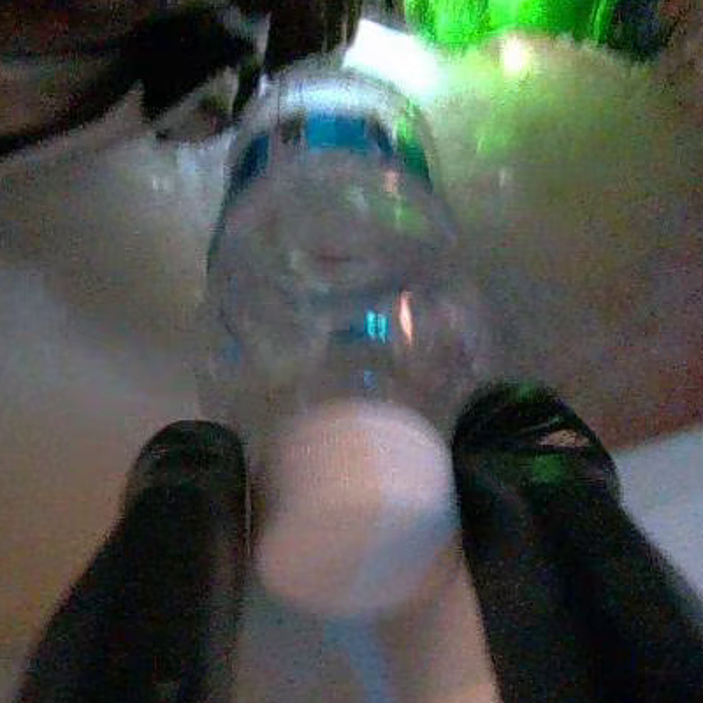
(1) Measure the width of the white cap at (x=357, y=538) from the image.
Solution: roughly 2.4 cm
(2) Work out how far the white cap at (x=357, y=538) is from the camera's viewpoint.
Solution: roughly 9.0 cm
